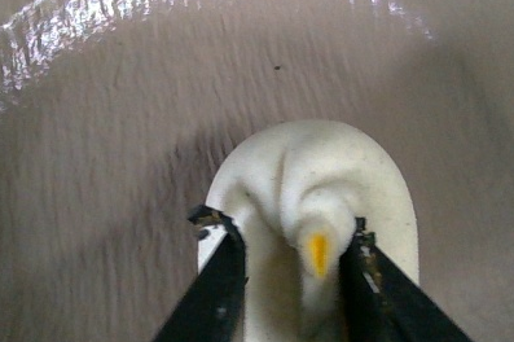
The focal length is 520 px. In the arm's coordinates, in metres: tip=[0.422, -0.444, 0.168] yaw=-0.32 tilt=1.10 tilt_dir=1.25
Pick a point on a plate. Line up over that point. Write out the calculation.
Plate: at (43, 90)
Where the gripper would land: (285, 244)
Error right in the picture ≈ -0.068 m
Error up in the picture ≈ 0.056 m
Picture right, in the arm's axes = (cos(yaw), sin(yaw)) = (cos(-0.32), sin(-0.32)) = (0.949, -0.315)
Picture up, in the arm's axes = (-sin(yaw), cos(yaw)) = (0.315, 0.949)
Move = error right × picture right + error up × picture up = -0.068 × (0.949, -0.315) + 0.056 × (0.315, 0.949) = (-0.047, 0.075) m
Target = tip + move = (0.422, -0.444) + (-0.047, 0.075) = (0.375, -0.369) m
Length of the move = √((-0.047)² + 0.075²) = 0.089 m
Lined up before moving (within 0.02 m)? 0.089 ≥ 0.02, so no
